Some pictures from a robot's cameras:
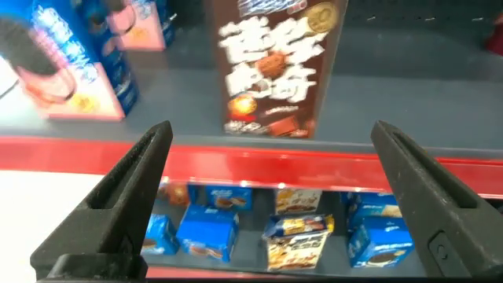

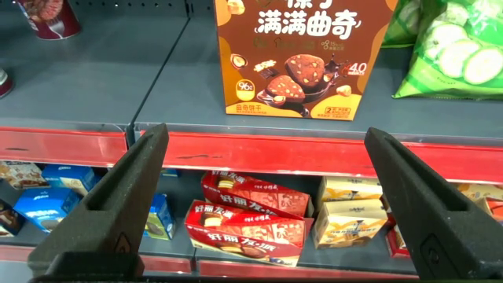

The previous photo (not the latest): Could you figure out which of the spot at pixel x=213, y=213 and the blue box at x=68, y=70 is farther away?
spot at pixel x=213, y=213
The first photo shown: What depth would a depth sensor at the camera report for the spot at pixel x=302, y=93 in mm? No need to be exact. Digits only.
214
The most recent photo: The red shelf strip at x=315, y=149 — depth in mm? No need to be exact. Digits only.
280
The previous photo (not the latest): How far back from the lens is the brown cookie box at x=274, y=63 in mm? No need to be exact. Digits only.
197
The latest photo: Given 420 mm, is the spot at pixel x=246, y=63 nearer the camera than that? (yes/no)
yes
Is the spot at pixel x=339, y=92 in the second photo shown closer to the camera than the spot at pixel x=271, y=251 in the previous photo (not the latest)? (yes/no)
yes
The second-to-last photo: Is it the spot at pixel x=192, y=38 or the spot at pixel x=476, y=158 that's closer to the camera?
spot at pixel x=476, y=158
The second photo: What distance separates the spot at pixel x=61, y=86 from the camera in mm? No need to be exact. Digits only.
325
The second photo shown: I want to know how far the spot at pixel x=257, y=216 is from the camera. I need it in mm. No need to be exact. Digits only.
544
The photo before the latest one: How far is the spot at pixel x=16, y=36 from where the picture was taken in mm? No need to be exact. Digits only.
224
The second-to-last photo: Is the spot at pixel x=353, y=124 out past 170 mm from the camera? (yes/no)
yes
